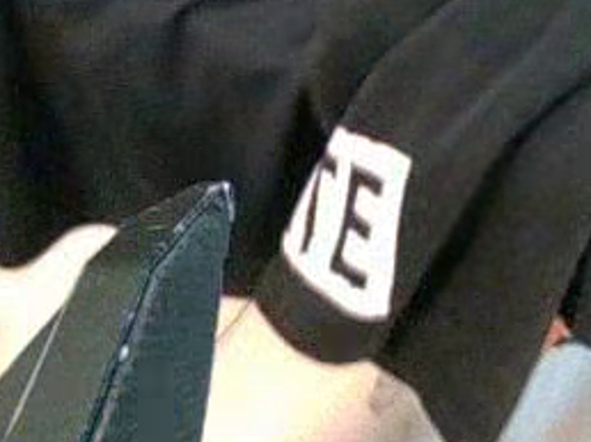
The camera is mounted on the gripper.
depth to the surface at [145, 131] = 40.8 centimeters
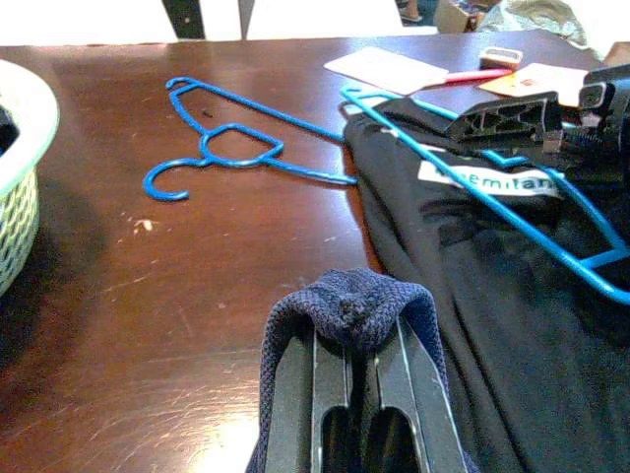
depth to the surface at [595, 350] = 21.3 centimeters
